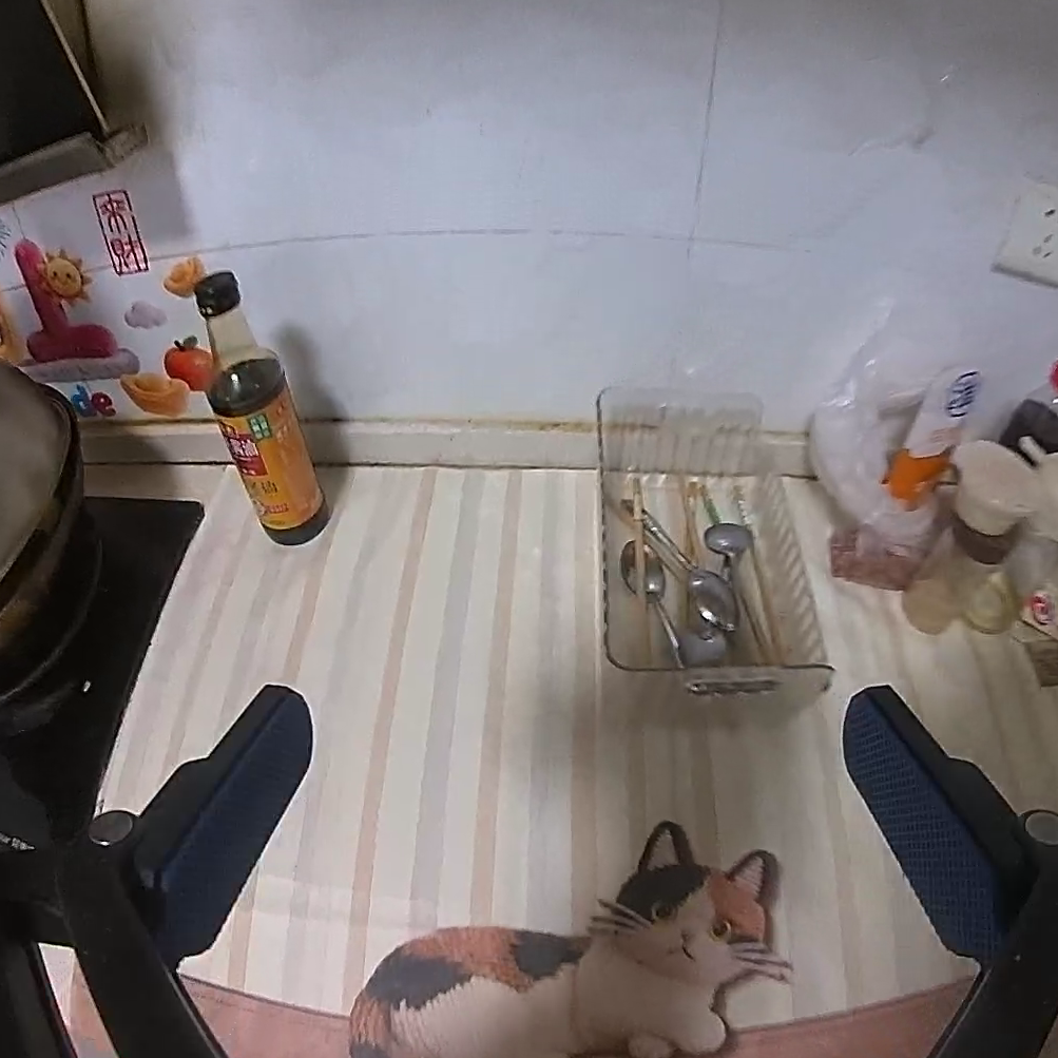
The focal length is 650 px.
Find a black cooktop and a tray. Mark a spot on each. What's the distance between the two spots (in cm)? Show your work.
Black cooktop: at (135, 556), depth ≈ 51.2 cm
Tray: at (788, 620), depth ≈ 50.5 cm
Offset in the image plane ≈ 59.2 cm
Depth offset = 51.2 − 50.5 = 0.7 cm
Straight-line distance = √(offset in the image plane² + depth offset²) = √(59.2² + 0.7²) = 59.2 cm
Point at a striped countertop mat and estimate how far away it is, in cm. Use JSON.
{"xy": [455, 630], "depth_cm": 49.1}
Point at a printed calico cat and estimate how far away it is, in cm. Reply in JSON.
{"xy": [571, 977], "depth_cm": 32.3}
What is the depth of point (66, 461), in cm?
38.6
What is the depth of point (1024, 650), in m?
0.484
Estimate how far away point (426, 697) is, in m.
0.451
